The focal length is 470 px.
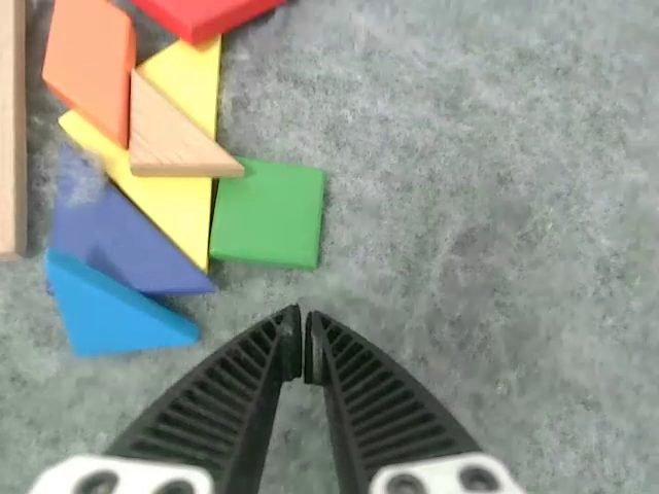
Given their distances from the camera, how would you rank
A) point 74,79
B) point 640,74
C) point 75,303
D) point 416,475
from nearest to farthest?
point 416,475, point 75,303, point 74,79, point 640,74

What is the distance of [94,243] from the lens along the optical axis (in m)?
0.141

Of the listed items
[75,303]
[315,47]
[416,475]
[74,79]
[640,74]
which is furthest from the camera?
[640,74]

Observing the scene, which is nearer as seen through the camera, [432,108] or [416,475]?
[416,475]

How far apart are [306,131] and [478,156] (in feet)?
0.224

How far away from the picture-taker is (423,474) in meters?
0.074

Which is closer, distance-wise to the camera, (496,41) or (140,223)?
(140,223)

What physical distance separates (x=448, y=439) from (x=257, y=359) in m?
0.046

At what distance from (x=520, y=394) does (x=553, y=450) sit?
0.069 ft

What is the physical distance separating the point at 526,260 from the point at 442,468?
12.0 cm

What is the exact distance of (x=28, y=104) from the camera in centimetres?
15.5

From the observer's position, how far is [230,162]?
15.1 cm

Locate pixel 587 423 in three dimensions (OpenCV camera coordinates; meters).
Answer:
(0.093, 0.064, 0.165)

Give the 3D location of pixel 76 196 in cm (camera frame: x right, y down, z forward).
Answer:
(-7.6, -1.4, 14.4)

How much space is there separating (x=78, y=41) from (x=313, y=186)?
0.092 metres

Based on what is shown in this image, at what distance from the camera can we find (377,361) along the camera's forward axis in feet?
0.351

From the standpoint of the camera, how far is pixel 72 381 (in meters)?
0.135

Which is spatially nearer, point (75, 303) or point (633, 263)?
point (75, 303)

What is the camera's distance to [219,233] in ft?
0.492

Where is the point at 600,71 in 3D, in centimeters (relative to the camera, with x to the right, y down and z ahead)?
(12.3, -7.6, 20.8)

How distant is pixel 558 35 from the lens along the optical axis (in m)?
0.208

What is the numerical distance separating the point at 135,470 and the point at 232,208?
0.305ft

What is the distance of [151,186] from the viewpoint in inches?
5.85
